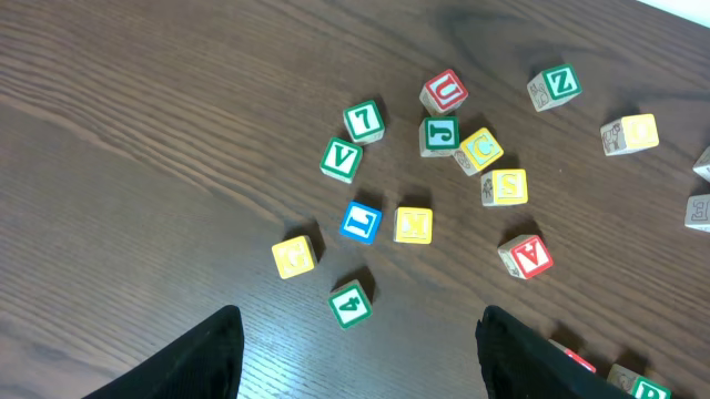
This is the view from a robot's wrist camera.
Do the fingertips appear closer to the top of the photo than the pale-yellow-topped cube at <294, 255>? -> No.
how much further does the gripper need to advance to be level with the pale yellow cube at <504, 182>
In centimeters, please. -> 22 cm.
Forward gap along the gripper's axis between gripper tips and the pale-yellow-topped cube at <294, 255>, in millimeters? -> 186 mm.
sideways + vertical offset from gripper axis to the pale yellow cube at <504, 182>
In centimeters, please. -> 13 cm to the right / 5 cm down.
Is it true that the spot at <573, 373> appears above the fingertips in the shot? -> No.
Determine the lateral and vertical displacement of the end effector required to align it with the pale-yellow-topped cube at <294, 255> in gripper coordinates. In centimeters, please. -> 5 cm to the left / 11 cm down.
